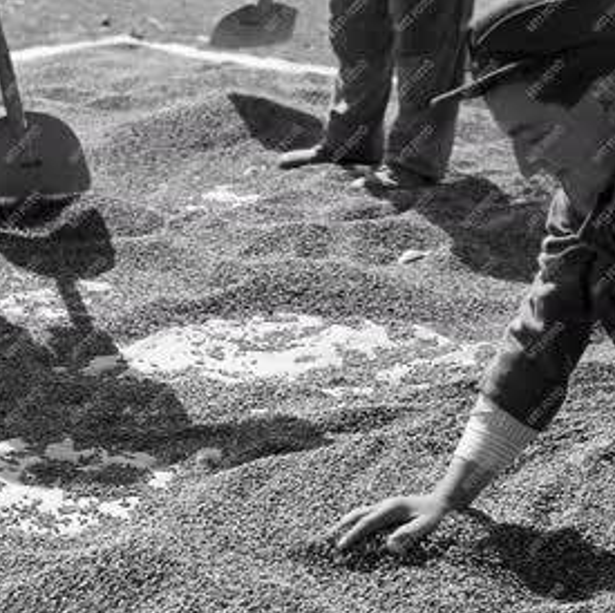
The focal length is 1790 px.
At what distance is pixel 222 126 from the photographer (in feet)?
19.8

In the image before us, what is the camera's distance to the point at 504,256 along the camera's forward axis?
195 inches

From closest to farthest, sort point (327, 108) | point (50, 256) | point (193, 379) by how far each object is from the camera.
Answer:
1. point (193, 379)
2. point (50, 256)
3. point (327, 108)

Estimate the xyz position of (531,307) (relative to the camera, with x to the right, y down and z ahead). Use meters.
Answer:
(0.38, 0.00, 3.03)

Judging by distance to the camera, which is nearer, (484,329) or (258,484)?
(258,484)

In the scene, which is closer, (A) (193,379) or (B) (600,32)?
(B) (600,32)

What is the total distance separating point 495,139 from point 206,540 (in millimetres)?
3278

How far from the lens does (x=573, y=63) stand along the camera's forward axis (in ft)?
8.37

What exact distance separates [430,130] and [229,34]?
159cm

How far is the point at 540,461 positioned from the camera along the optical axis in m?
3.57

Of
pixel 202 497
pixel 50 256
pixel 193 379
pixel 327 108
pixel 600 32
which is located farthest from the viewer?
pixel 327 108

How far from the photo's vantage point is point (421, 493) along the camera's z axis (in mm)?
3379

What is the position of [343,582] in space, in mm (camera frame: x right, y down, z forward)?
(60, 464, 3063)

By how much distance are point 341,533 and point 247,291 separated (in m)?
1.43

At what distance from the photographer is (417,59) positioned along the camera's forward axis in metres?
5.51

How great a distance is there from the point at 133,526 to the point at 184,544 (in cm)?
20

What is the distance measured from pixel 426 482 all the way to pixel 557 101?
109 centimetres

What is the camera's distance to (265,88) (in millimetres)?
6703

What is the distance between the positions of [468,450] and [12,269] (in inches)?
79.0

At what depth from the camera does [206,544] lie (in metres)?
3.17

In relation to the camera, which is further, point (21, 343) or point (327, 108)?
point (327, 108)

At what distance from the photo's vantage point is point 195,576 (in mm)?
3004

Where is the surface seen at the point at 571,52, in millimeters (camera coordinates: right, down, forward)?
(378, -363, 2544)
